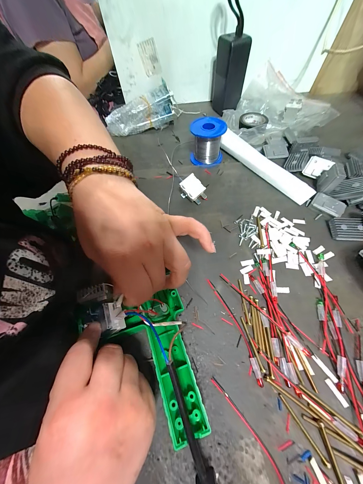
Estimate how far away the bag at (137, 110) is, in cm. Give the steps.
Opposite edges: (108, 131), (172, 94)
Physical size: about 16.8 cm
Apparent size = sqrt((172 - 108)^2 + (131 - 94)^2) = 74 px
Focal length: about 180 px
Distance from the camera = focal length * physical size / apparent size = 180 * 16.8 / 74 = 40.9 cm
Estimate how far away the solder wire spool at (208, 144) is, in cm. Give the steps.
Opposite edges: (208, 116), (208, 166)
Physical size: about 9.6 cm
Apparent size = 166 - 116 = 50 px
Distance from the camera = focal length * physical size / apparent size = 180 * 9.6 / 50 = 34.6 cm
